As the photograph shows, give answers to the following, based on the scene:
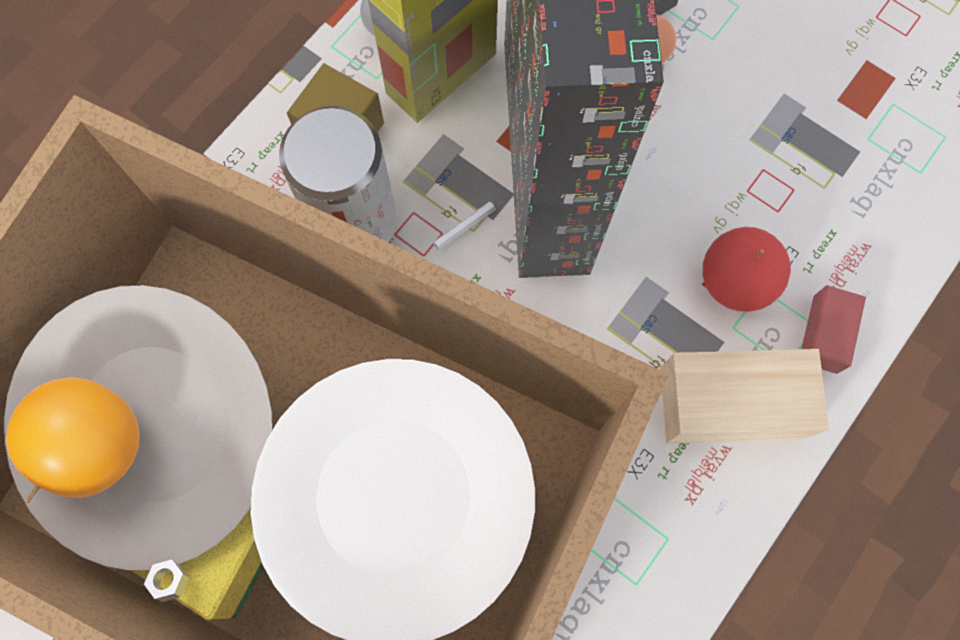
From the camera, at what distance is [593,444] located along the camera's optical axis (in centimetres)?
64.0

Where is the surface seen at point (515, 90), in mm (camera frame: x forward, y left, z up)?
(624, -24, 157)

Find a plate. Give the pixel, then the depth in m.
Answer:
(177, 416), 0.550 m

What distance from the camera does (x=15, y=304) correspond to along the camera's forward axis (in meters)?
0.551

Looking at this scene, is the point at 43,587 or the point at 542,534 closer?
the point at 43,587

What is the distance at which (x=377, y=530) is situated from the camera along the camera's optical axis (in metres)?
0.511

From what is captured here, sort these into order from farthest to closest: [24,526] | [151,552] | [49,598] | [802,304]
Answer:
[802,304]
[24,526]
[151,552]
[49,598]

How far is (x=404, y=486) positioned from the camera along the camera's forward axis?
20.32 inches

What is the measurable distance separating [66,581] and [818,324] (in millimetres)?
516

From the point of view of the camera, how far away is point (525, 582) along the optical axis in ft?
2.047

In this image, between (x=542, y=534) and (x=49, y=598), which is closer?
(x=49, y=598)

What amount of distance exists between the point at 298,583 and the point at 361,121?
286 millimetres

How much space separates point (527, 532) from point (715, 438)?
0.626 ft

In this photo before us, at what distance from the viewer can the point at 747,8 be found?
0.748 meters

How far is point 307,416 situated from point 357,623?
4.51 inches

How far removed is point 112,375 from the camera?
21.88 inches

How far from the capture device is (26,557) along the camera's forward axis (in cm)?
53.5

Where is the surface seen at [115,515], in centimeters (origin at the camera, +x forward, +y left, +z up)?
(54.9, 21.9, -11.8)
